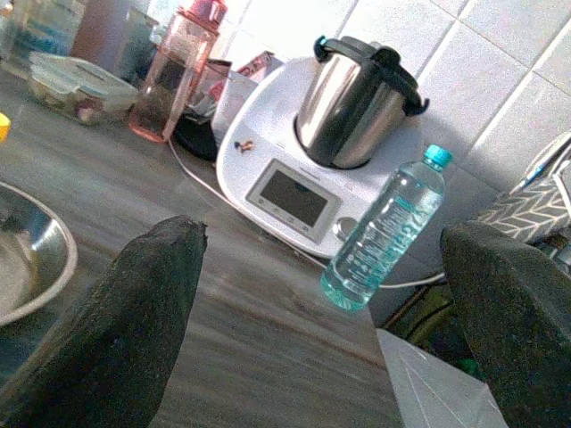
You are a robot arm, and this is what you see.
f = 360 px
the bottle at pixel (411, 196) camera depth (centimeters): 40.4
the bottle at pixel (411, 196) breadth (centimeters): 6.2
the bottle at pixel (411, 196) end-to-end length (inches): 8.8
